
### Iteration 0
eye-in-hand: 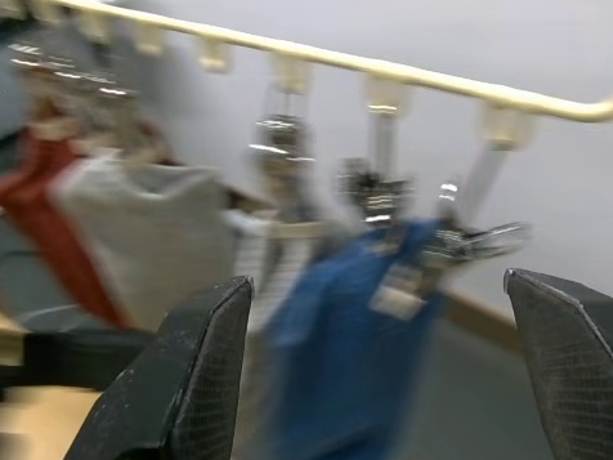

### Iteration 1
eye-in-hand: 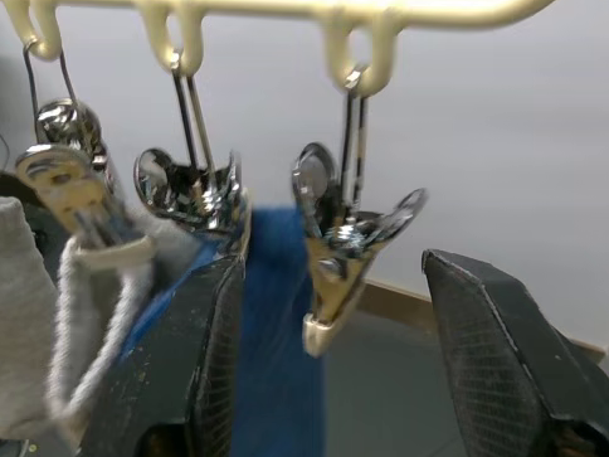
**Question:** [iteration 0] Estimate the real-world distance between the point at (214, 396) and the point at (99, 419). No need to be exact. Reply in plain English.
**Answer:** Looks like 16 mm.

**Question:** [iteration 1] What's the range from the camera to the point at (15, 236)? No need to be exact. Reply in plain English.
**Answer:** I'd say 235 mm.

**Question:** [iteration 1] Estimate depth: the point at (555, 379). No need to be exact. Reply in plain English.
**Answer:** I'd estimate 65 mm.

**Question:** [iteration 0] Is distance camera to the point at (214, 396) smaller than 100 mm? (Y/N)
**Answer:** Y

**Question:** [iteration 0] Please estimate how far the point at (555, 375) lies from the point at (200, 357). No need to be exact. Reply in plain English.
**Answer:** The distance is about 57 mm.

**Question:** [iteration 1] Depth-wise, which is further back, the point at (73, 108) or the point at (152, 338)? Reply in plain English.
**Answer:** The point at (73, 108) is the farther one.

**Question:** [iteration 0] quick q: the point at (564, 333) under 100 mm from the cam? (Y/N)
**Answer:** Y

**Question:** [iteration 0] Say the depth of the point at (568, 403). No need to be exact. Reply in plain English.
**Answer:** It's 74 mm away.

